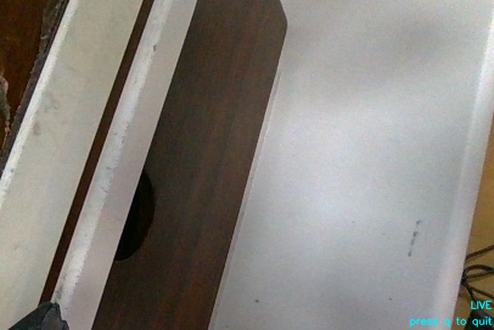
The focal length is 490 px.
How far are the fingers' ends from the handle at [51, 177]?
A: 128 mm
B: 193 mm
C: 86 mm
C: 86 mm
